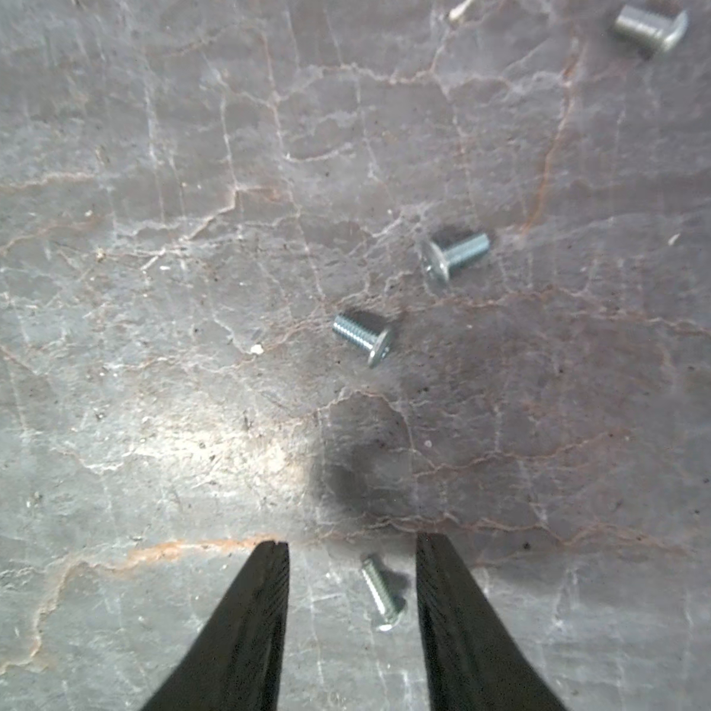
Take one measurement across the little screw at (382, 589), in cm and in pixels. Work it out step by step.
Physical span ~ 2.1 cm
Opposite edges: (374, 558), (393, 626)
Apparent span = sqrt((393 - 374)**2 + (626 - 558)**2) = 71 px
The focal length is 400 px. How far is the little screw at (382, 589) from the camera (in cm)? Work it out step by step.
Distance from the camera = focal length * physical span / apparent span = 400 * 2.1 / 71 = 11.8 cm
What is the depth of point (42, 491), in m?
0.129
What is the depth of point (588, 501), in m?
0.109
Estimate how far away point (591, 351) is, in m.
0.104
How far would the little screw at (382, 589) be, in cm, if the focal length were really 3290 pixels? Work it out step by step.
Distance from the camera = focal length * physical span / apparent span = 3290 * 2.1 / 71 = 97.3 cm
